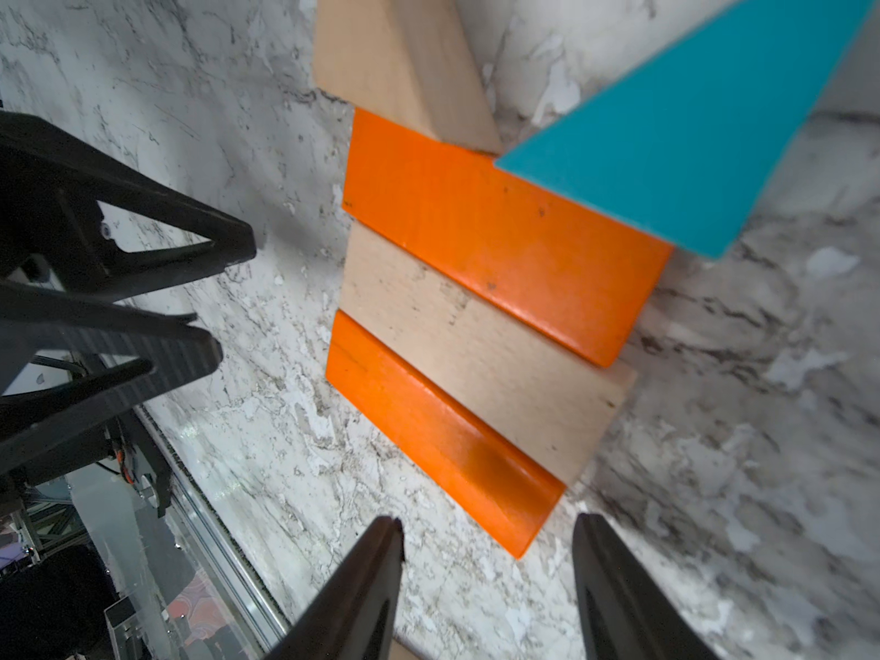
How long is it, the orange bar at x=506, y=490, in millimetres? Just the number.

83

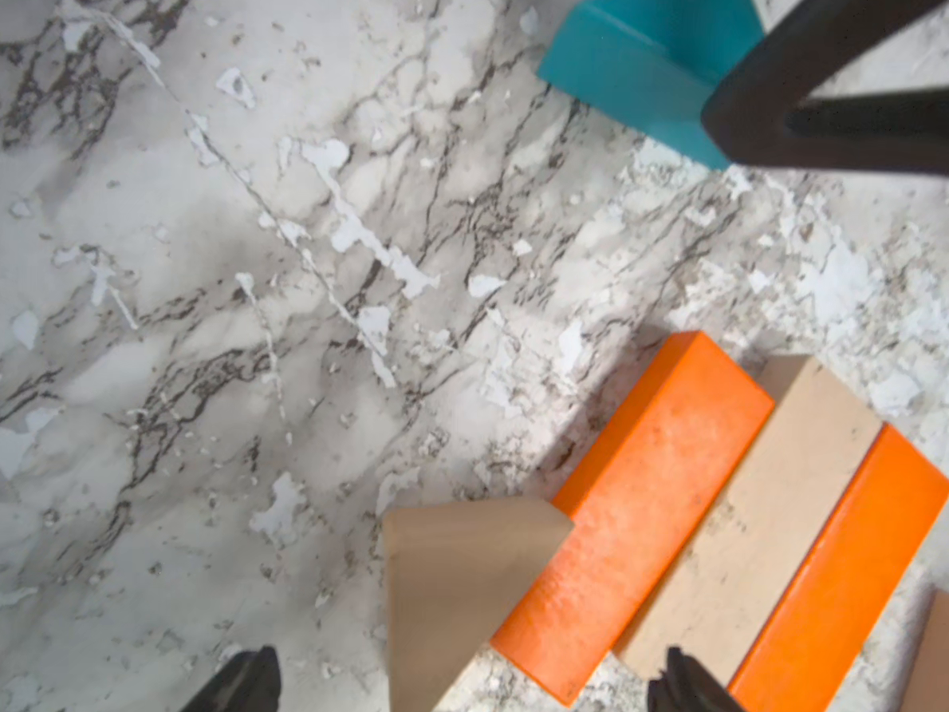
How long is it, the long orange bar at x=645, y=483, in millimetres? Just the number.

88

